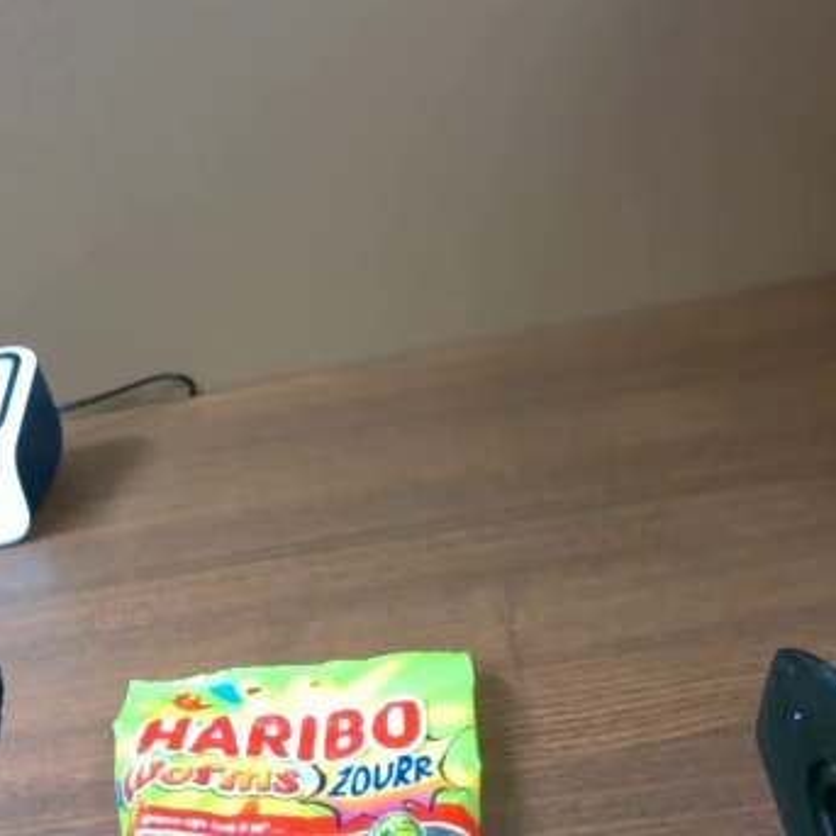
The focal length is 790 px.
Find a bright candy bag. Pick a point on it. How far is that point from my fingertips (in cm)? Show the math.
Where the fingertips would meet: pixel (378, 684), depth ≈ 9.5 cm
Bright candy bag: pixel (286, 749), depth ≈ 28.2 cm
Forward = object depth - fingertip depth = 28.2 - 9.5 = 18.7 cm
Right of the fingertips ≈ -3.3 cm
Down from the fingertips ≈ 9.2 cm
Total distance = √(forward² + right² + down²) = √(18.7² + (-3.3)² + 9.2²) = 21.1 cm
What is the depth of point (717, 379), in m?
0.52
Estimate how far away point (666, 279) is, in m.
0.63
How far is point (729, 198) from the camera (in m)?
0.61
